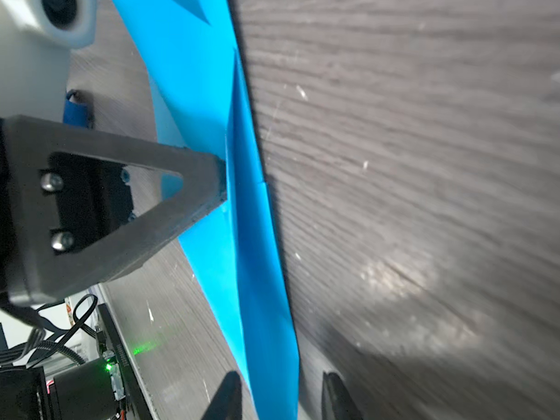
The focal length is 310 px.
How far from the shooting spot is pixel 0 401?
286 millimetres

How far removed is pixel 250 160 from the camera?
0.111 meters

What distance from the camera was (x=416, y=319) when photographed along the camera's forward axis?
0.243 feet

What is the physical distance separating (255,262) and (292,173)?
3.3cm

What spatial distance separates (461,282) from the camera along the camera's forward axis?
65 millimetres

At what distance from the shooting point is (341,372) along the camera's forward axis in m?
0.096

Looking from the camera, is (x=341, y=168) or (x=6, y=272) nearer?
(x=341, y=168)

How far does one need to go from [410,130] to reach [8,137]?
13.4 cm

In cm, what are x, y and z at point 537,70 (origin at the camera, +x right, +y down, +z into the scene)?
(4.3, -2.2, 5.1)

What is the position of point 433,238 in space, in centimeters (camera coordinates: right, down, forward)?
(3.4, 0.6, 6.8)

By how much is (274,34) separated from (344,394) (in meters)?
0.100

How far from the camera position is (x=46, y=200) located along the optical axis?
11.5 centimetres

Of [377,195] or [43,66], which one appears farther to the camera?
[43,66]

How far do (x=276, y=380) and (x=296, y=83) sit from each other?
3.61 inches

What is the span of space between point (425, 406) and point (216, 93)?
0.118m

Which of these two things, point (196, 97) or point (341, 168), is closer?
point (341, 168)

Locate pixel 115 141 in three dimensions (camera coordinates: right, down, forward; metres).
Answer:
(-0.062, -0.024, 0.118)

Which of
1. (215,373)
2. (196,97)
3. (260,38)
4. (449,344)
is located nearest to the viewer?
(449,344)

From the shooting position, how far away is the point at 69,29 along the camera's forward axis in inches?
5.62

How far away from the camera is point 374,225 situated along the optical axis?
7.9 cm

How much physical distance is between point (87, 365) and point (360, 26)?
16.28 inches

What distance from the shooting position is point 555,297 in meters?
0.053

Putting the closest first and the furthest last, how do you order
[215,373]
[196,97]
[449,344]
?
[449,344], [196,97], [215,373]
